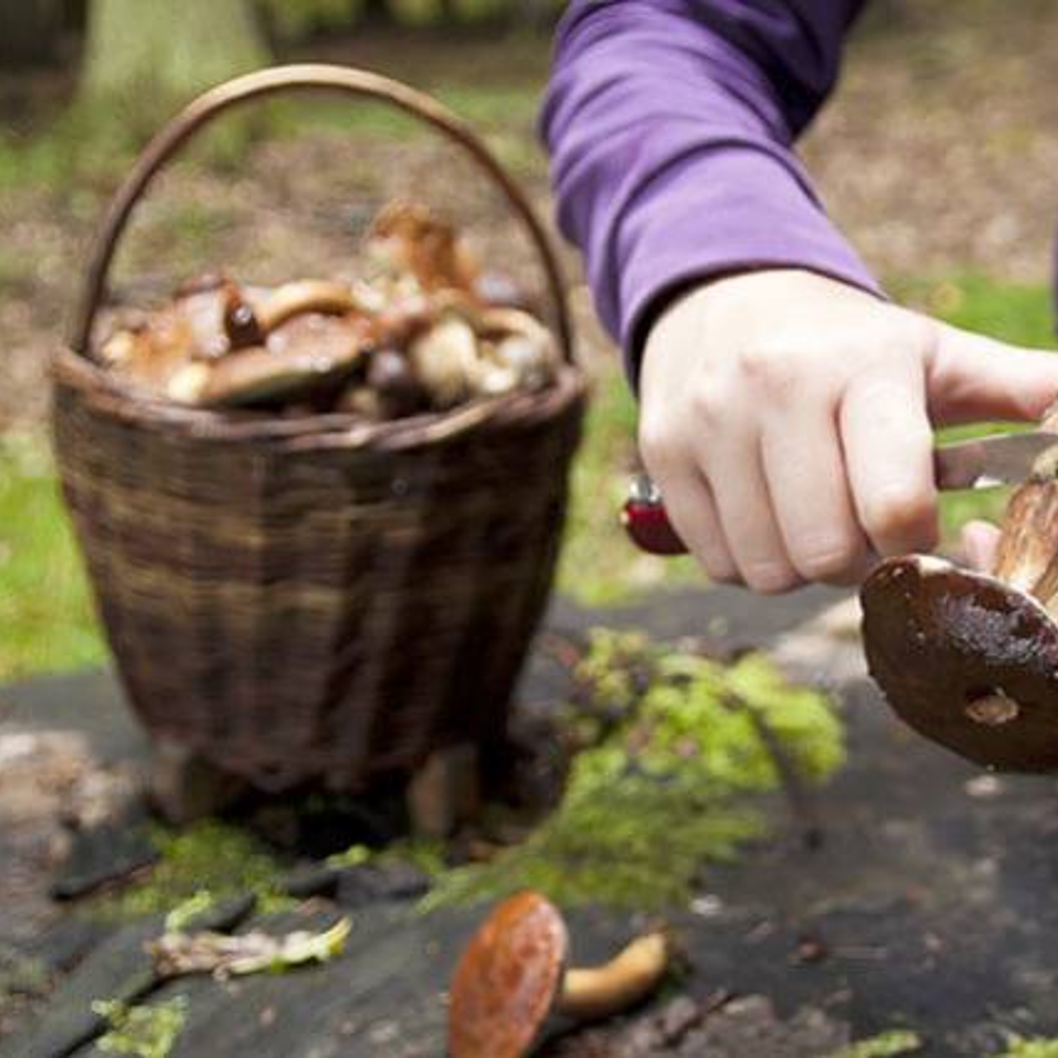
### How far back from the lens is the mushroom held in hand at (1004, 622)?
Approx. 76.0 centimeters.

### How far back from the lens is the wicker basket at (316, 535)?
Approx. 115.9 centimeters.

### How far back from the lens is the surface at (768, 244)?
Approx. 85.9 centimeters.

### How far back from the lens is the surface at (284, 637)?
Approx. 119.1 centimeters.

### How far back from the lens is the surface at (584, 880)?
Approx. 111.0 centimeters.

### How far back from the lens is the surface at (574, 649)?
Approx. 140.4 centimeters.

